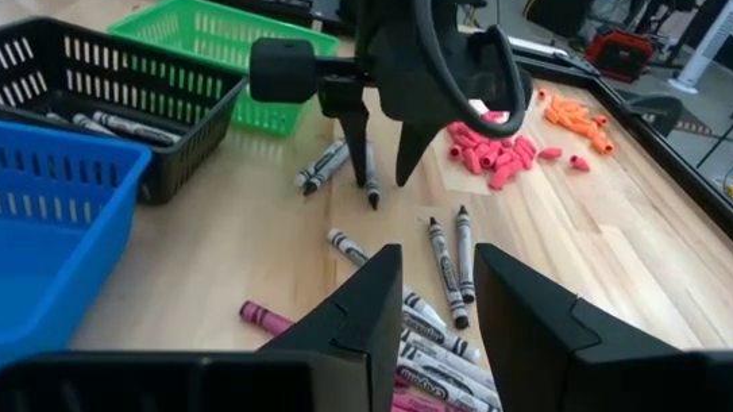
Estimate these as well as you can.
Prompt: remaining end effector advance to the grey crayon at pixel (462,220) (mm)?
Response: The grey crayon at pixel (462,220) is 196 millimeters ahead.

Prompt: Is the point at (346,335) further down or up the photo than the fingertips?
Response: In the photo, the point at (346,335) appears further down.

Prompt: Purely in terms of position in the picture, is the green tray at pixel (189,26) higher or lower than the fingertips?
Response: In the picture, the green tray at pixel (189,26) appears higher than the fingertips.

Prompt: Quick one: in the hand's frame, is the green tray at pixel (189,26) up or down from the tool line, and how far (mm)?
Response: The up/down offset of the green tray at pixel (189,26) from the tool axis, in the tool frame, is 49 millimeters up.

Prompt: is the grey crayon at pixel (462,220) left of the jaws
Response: no

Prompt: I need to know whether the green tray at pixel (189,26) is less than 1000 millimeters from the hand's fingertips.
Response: yes

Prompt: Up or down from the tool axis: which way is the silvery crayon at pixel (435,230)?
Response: In the gripper's own frame, the vertical direction toward the silvery crayon at pixel (435,230) is down.

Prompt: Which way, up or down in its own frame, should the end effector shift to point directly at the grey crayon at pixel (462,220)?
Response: In the gripper frame, the vertical direction toward the grey crayon at pixel (462,220) is down.

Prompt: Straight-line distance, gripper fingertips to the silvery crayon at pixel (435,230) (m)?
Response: Estimated at 0.197 meters.

